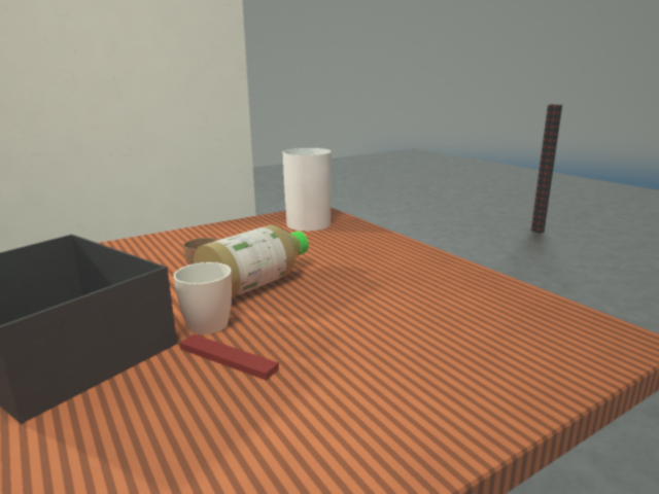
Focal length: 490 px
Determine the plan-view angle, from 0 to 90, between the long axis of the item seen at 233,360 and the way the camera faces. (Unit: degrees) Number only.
59
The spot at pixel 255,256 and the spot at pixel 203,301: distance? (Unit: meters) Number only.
0.099
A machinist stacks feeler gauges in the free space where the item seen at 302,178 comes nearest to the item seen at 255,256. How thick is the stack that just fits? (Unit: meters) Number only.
0.142
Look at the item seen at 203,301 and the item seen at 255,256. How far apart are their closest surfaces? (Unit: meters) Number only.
0.011
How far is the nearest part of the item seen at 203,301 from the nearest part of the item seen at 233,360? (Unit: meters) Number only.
0.010
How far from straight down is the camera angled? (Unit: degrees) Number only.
70
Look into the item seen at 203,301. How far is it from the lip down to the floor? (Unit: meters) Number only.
0.055
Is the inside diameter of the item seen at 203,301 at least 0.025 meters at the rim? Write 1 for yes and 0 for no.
1
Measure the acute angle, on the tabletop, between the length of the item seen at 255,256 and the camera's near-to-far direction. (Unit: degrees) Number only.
42
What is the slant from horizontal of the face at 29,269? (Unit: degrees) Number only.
90
